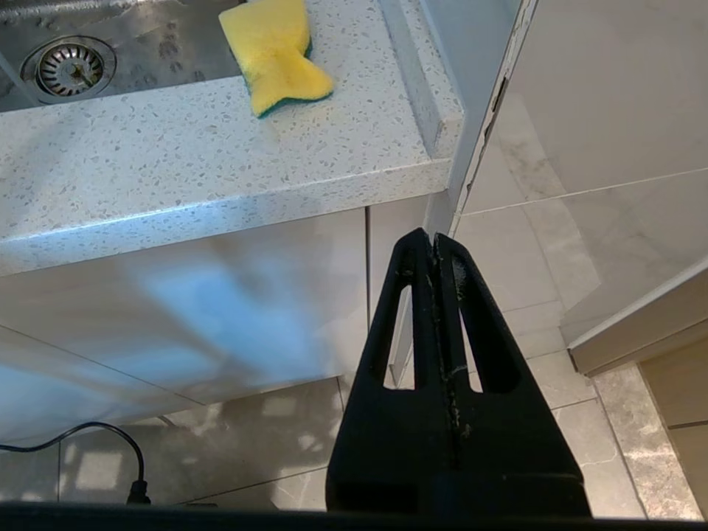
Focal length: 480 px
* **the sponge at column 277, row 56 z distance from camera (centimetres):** 34.2
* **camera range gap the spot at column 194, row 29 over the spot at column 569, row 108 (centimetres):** 37.9
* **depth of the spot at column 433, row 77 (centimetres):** 31.6
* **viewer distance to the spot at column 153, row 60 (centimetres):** 63.3
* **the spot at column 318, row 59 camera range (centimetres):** 35.6
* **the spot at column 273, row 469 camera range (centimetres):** 98.6
